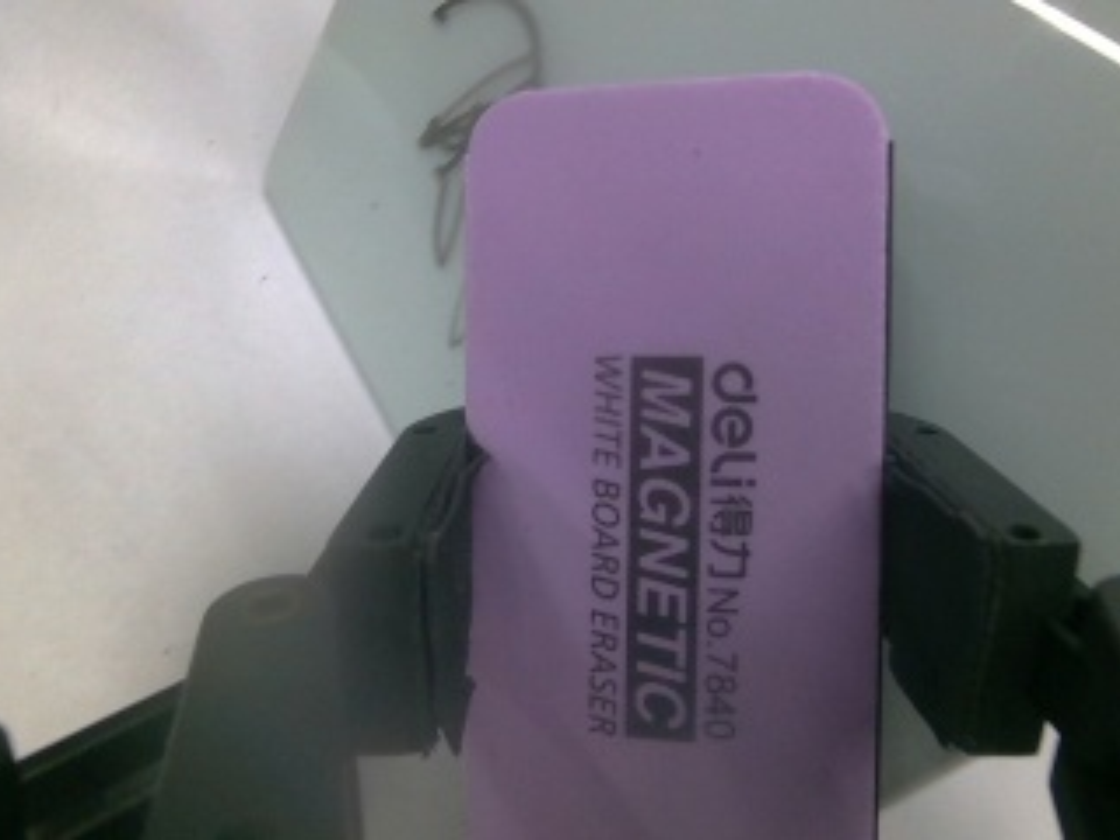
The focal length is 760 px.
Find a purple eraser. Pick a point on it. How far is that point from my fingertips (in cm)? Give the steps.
Where the fingertips would meet: at (657, 463), depth ~ 11.2 cm
Purple eraser: at (677, 201), depth ~ 8.0 cm
Forward = object depth - fingertip depth = 8.0 - 11.2 = -3.2 cm
Right of the fingertips ~ 0.0 cm
Down from the fingertips ~ -2.9 cm
Straight-line distance = sqrt(forward**2 + right**2 + down**2) = sqrt((-3.2)**2 + 0.0**2 + (-2.9)**2) = 4.3 cm
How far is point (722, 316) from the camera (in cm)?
7.8
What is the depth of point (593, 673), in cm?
7.8
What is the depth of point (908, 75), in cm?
10.4
